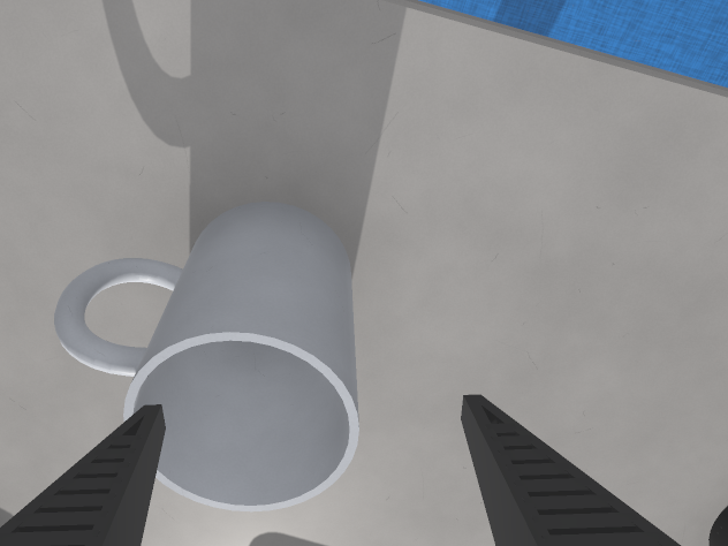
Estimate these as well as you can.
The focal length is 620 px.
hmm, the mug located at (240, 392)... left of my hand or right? left
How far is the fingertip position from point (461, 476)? 207 mm
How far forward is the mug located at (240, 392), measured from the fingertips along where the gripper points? 80 mm
